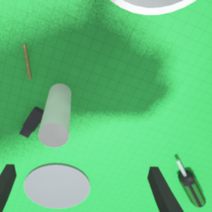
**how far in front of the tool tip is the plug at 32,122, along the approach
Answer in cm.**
Approximately 7.7 centimeters.

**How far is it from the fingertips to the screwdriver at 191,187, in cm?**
Approximately 19.6 centimeters.

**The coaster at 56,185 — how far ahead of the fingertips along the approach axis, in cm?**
Approximately 8.5 centimeters.

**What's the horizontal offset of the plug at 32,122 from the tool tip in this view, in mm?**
57 millimeters to the left.

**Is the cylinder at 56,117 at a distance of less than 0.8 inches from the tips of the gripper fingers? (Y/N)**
N.

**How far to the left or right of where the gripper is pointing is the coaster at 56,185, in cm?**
3.7 centimeters to the left.

